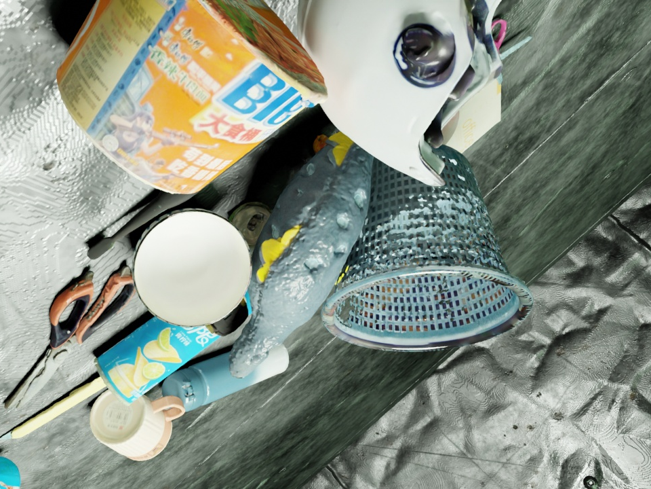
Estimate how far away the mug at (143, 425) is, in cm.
85.1
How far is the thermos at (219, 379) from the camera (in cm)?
97.2
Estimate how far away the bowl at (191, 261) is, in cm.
62.6
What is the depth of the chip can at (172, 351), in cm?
74.8
